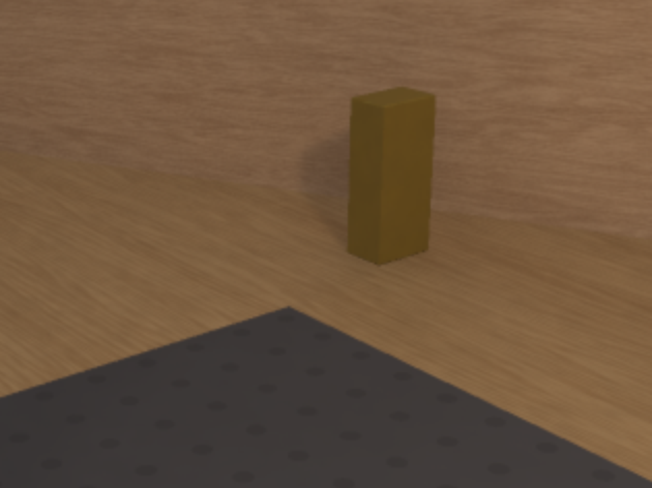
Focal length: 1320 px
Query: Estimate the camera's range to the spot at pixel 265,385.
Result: 90.3 cm.
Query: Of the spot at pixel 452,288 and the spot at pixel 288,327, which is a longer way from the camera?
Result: The spot at pixel 452,288 sits farther back.
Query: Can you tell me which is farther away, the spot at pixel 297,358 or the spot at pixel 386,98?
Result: That's the spot at pixel 386,98.
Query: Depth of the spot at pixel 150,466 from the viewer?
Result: It's 79.6 cm away.
